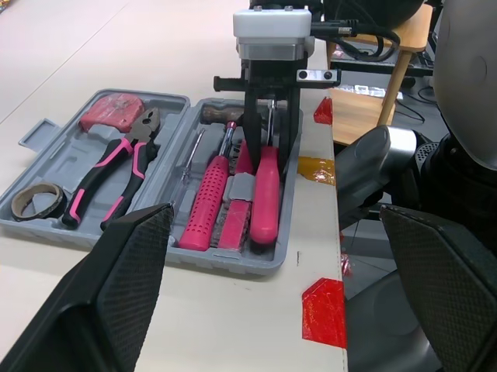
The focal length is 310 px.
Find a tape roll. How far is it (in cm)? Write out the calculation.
Position in the image: (21, 201)
Endpoints: (11, 204), (66, 198)
Span in the image = sqrt((66 - 11)^2 + (204 - 198)^2) = 55 px
Physical span: about 4.7 cm
Distance from the camera = focal length * physical span / span in the image = 310 * 4.7 / 55 = 26.5 cm
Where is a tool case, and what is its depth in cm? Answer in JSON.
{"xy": [67, 150], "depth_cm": 32.1}
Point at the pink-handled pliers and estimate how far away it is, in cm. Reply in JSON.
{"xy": [137, 142], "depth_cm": 31.3}
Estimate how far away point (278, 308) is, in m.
0.220
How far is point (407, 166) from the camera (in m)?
0.403
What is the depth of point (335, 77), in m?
0.233
